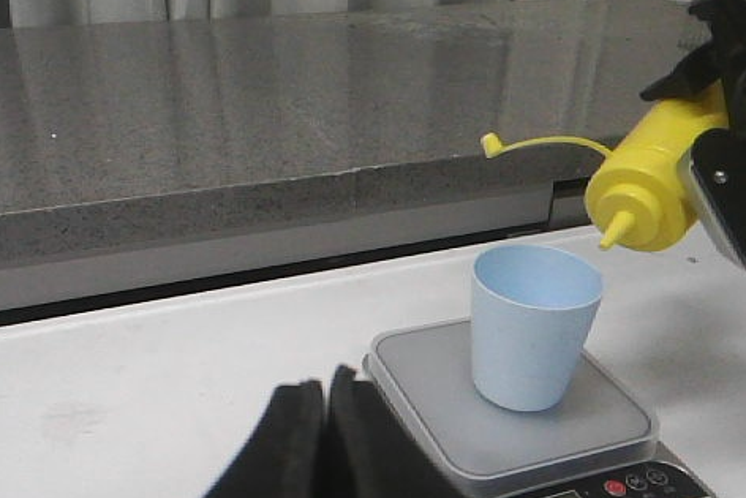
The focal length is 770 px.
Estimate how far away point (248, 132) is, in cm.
73.7
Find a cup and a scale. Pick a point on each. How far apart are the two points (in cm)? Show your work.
Cup: pixel (535, 293), depth ≈ 49.0 cm
Scale: pixel (577, 478), depth ≈ 44.9 cm
Offset across the image ≈ 10.5 cm
Depth offset = 49.0 - 44.9 = 4.1 cm
Total distance = √(offset across the image² + depth offset²) = √(10.5² + 4.1²) = 11.3 cm
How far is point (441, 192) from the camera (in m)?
0.70
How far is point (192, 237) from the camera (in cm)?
63.9
